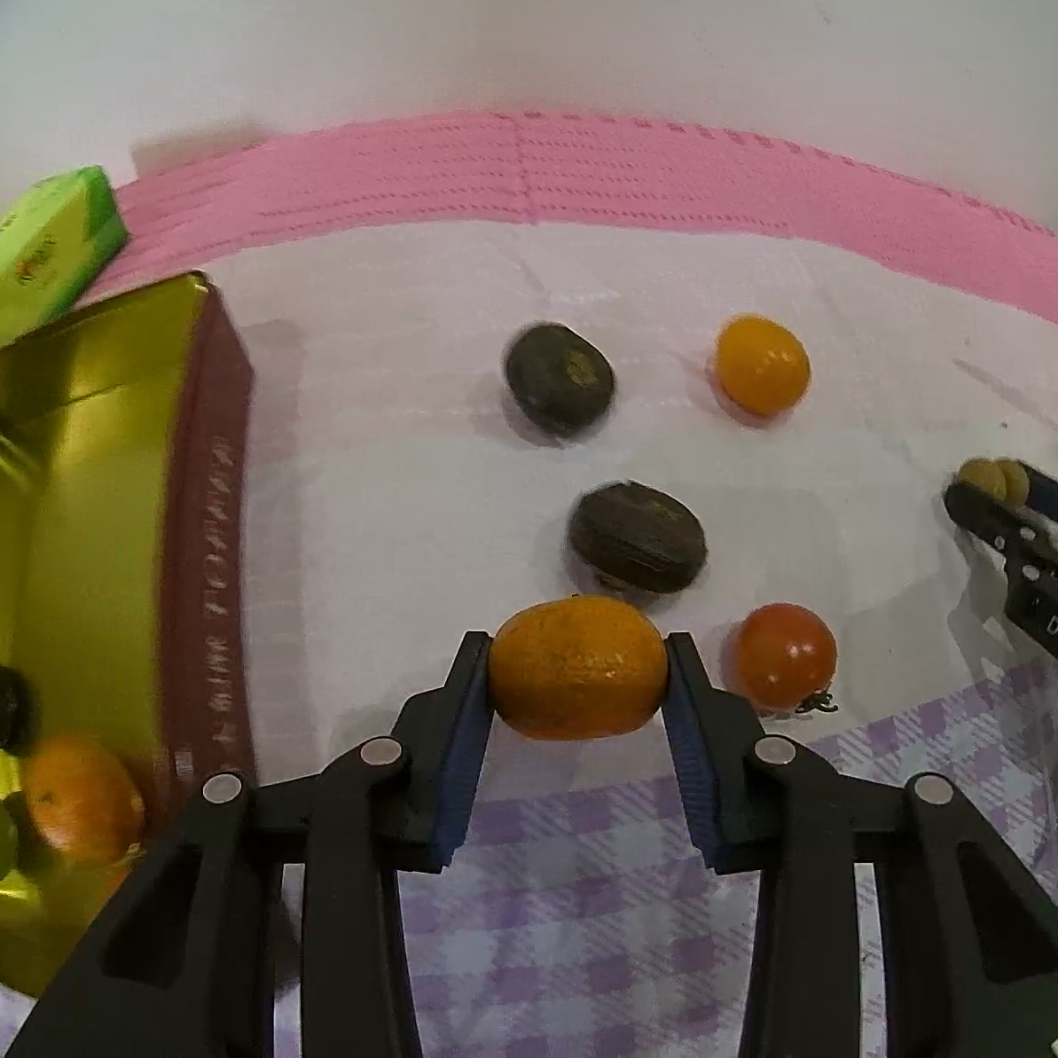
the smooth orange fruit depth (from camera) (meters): 0.185
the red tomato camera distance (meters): 0.137
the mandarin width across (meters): 0.036
